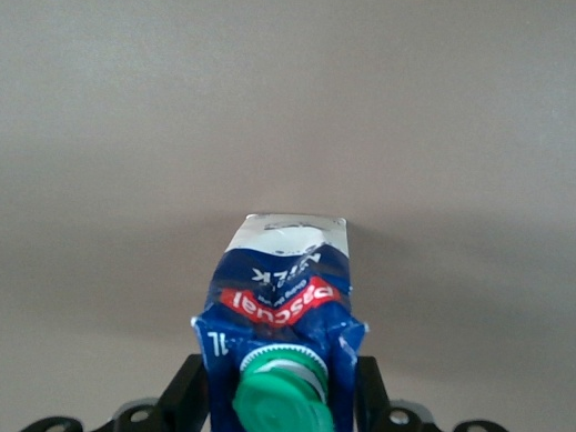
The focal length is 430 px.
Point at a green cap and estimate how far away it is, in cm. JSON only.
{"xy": [282, 392], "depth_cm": 12.9}
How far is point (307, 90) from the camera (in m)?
0.304
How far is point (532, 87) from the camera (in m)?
0.300
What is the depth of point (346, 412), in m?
0.145
